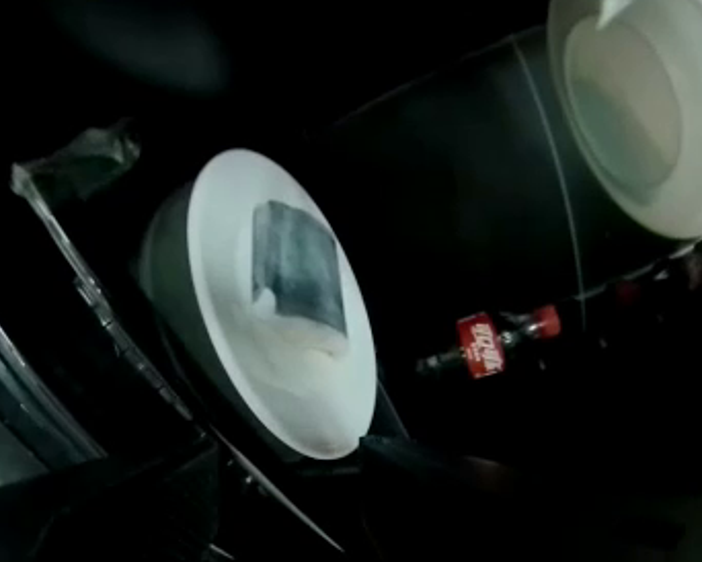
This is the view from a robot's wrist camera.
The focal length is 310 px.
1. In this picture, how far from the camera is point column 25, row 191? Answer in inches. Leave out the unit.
2
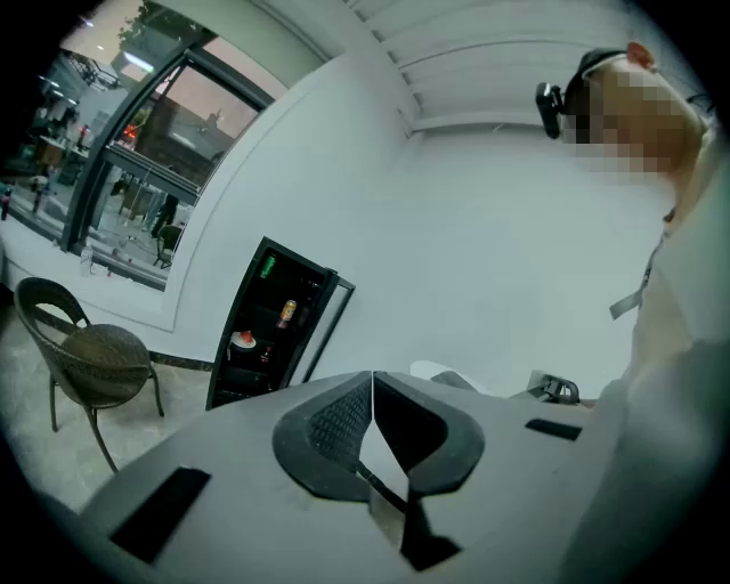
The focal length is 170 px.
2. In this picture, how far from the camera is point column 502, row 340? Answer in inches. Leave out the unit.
26
